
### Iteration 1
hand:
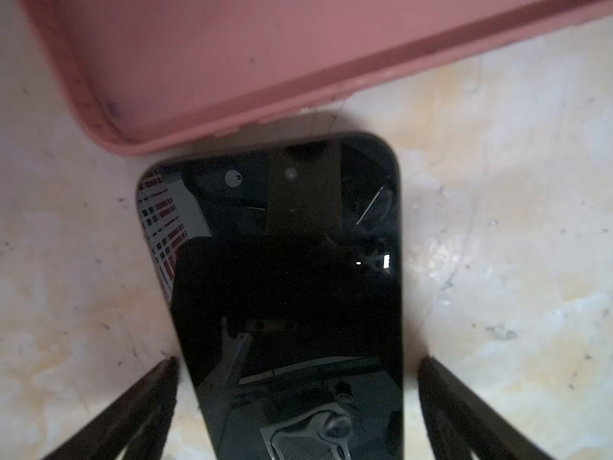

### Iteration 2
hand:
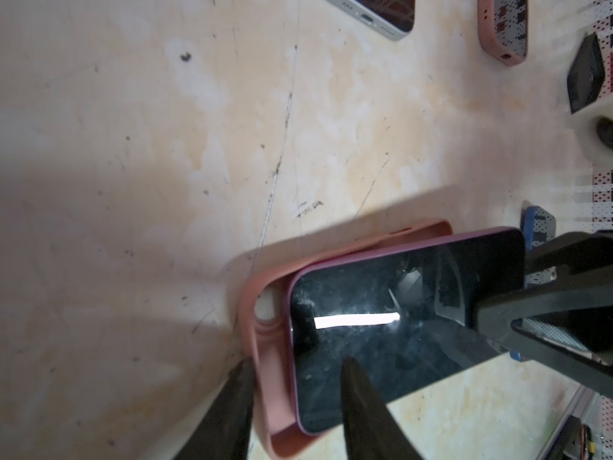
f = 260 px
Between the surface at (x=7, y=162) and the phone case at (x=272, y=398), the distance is 112 millimeters.
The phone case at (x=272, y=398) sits 108 millimeters from the camera.
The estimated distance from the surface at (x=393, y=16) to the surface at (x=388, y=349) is 161 millimeters.
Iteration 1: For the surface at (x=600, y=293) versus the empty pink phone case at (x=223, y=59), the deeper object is the surface at (x=600, y=293).
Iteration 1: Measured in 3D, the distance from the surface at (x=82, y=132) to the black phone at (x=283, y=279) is 70 millimeters.
